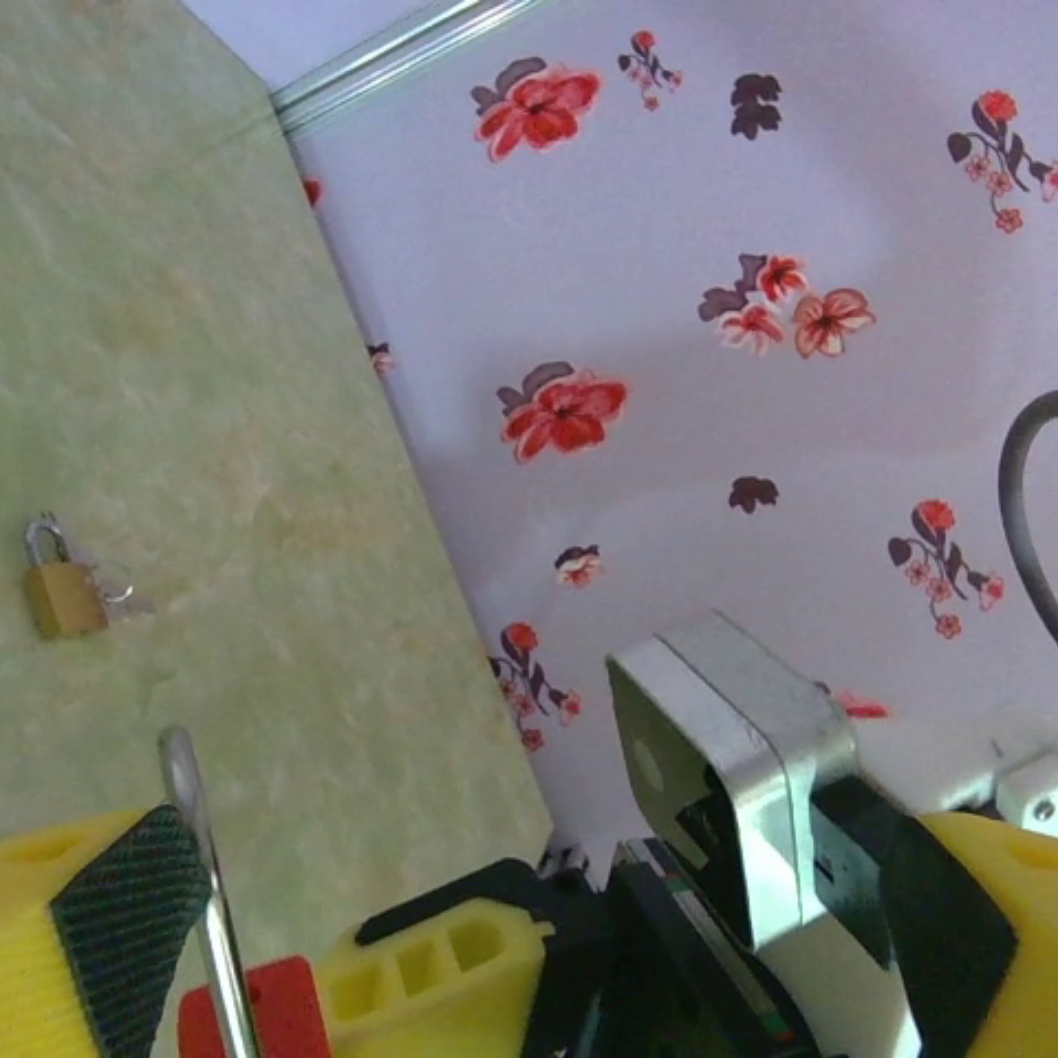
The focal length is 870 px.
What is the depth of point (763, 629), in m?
0.76
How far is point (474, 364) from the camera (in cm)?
79.9
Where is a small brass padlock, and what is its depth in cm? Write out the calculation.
Position in the image: (60, 589)
Opposite edges: (24, 589), (89, 567)
Span in the image = sqrt((89 - 24)^2 + (589 - 567)^2) = 69 px
Physical span ≈ 2.3 cm
Distance = focal length * physical span / span in the image = 870 * 2.3 / 69 = 29.0 cm
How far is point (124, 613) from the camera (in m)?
0.33
